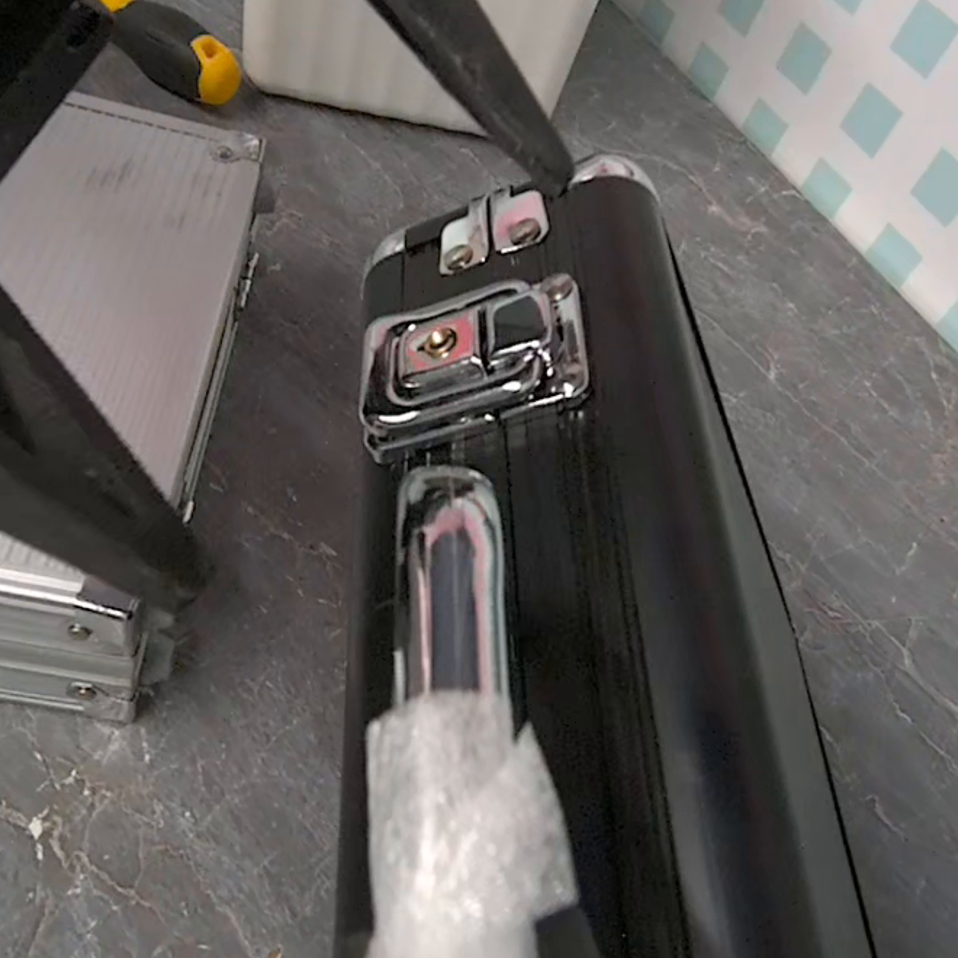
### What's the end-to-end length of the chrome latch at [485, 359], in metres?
0.040 metres

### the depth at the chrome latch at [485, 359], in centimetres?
16.9 centimetres

